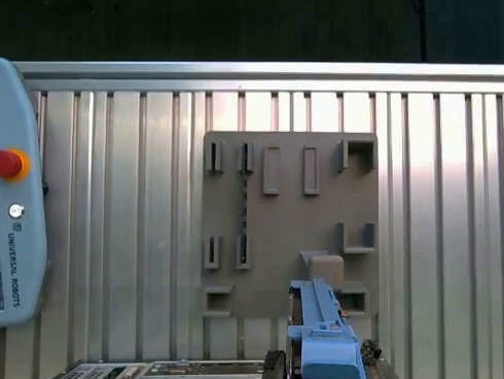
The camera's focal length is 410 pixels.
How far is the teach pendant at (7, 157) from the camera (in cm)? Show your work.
Actual size ≈ 28.8 cm
Edges: (7, 61), (7, 325)
Size in pixels = 325 - 61 = 264 px
Distance = focal length * actual size / size in pixels = 410 * 28.8 / 264 = 44.7 cm
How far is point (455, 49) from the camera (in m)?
1.335
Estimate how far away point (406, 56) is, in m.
1.328
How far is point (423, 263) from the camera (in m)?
0.487
